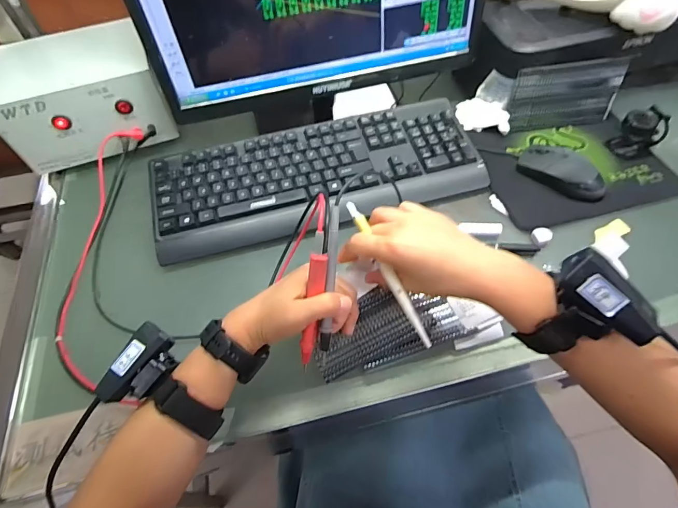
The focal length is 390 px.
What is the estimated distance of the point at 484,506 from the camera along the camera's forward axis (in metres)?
0.519

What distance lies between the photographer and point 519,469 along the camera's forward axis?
1.742ft

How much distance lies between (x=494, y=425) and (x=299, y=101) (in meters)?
0.572

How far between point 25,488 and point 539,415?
0.629 meters

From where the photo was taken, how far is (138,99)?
1.787 ft

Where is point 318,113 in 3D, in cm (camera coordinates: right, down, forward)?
(-3.4, -23.1, 64.8)

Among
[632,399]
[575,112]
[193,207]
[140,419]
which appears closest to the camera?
[632,399]

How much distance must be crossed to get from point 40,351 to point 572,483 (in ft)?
2.241

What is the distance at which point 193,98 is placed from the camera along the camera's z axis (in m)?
0.523

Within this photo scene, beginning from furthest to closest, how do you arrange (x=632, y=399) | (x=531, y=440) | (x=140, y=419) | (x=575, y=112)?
(x=575, y=112), (x=531, y=440), (x=140, y=419), (x=632, y=399)

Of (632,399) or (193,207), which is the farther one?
(193,207)

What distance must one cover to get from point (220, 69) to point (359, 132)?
1.332 ft

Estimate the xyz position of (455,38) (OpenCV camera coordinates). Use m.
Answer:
(0.163, -0.302, 0.553)

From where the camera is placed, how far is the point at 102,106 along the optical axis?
1.723 feet

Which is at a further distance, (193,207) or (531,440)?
(531,440)

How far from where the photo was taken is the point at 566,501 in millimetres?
508

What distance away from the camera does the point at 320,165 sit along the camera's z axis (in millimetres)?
526

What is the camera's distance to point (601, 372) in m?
0.305

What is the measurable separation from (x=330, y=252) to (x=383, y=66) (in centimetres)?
34.3

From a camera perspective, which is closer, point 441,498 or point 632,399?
point 632,399

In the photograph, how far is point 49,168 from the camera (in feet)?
1.834

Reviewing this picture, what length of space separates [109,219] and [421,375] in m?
0.448

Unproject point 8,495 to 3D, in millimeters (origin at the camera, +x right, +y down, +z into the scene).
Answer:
(-299, 218, 357)
